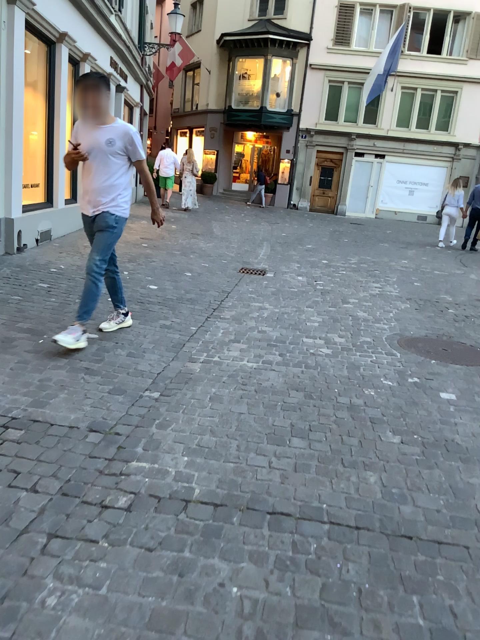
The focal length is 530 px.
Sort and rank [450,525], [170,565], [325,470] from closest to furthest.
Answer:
[170,565], [450,525], [325,470]

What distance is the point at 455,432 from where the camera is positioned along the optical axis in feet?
9.20

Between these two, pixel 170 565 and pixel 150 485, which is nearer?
pixel 170 565

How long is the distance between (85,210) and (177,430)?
1.70 m

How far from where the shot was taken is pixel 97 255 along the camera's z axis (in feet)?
11.4

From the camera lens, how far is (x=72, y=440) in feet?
7.87

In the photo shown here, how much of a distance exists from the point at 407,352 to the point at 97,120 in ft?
9.10

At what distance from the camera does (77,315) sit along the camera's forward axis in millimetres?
3586

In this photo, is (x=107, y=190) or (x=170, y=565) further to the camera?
(x=107, y=190)

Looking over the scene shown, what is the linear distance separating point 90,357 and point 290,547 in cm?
200

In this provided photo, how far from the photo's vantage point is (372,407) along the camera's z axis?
303 cm

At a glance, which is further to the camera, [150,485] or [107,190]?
[107,190]

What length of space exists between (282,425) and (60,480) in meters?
1.13

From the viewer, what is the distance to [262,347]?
394cm

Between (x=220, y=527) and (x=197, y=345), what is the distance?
2079 millimetres

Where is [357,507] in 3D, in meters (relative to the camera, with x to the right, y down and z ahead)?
(0.46, 0.76, 2.07)

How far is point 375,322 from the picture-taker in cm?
480

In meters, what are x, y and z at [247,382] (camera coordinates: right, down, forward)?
(0.05, 0.43, 3.27)

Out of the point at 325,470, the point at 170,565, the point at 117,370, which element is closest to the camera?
the point at 170,565

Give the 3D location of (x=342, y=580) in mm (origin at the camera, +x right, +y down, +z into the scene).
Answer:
(329, 850, 1688)

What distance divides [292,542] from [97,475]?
32.9 inches

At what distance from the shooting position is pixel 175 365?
3459 mm

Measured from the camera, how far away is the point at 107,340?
3748mm
